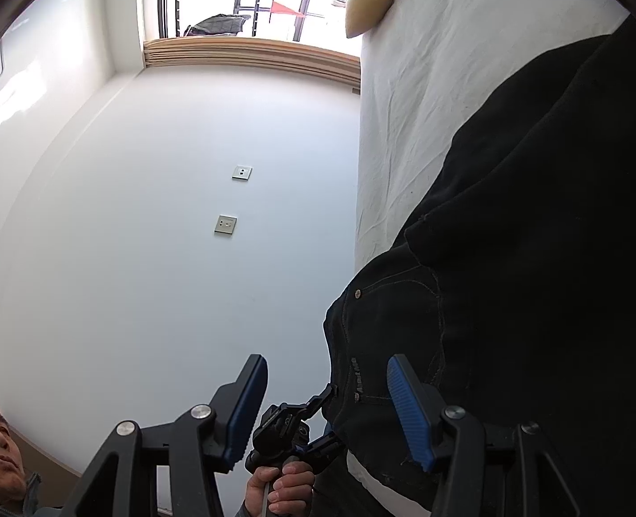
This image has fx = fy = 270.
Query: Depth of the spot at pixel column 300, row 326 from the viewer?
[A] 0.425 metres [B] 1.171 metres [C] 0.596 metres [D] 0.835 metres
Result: [B] 1.171 metres
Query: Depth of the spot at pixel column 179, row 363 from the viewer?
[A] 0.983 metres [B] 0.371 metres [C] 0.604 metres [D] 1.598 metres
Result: [A] 0.983 metres
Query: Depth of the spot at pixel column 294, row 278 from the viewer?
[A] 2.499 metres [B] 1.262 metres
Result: [B] 1.262 metres
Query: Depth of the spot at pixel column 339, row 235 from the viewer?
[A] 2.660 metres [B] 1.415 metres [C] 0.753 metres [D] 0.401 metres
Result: [B] 1.415 metres
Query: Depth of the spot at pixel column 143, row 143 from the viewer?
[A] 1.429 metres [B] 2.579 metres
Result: [A] 1.429 metres
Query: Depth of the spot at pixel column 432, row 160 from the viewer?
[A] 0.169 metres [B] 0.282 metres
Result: [B] 0.282 metres
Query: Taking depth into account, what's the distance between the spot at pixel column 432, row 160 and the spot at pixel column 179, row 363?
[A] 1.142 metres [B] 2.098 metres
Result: [A] 1.142 metres
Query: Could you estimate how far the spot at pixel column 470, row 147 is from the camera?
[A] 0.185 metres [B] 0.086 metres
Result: [A] 0.185 metres
